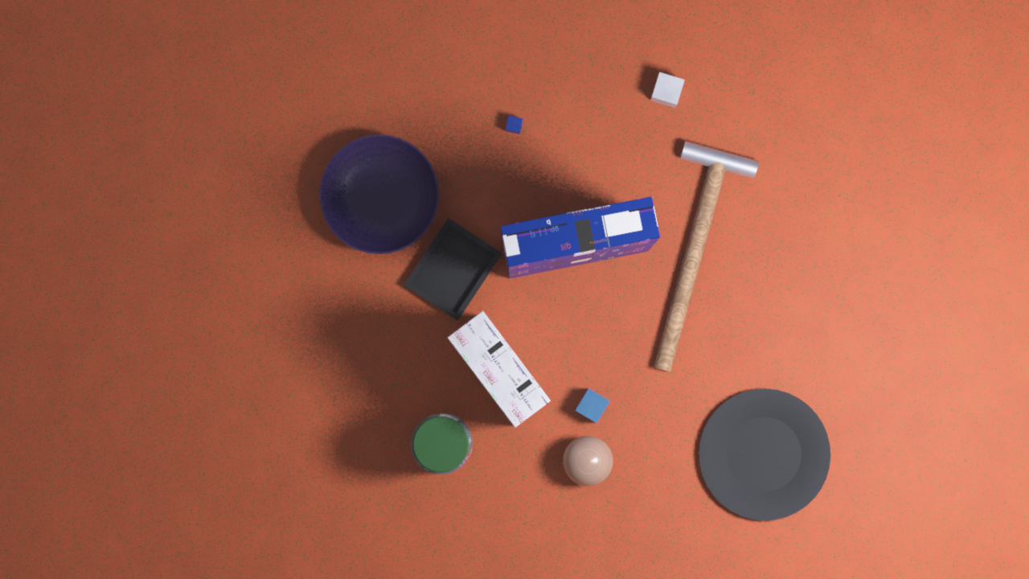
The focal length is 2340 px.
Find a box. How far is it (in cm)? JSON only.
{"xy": [498, 369], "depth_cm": 316.4}
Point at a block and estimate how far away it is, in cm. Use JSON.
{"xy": [667, 90], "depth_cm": 336.0}
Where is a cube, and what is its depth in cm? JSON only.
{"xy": [514, 125], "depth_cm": 337.5}
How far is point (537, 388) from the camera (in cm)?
316.3
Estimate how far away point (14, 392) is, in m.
3.380
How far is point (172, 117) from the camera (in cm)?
339.8
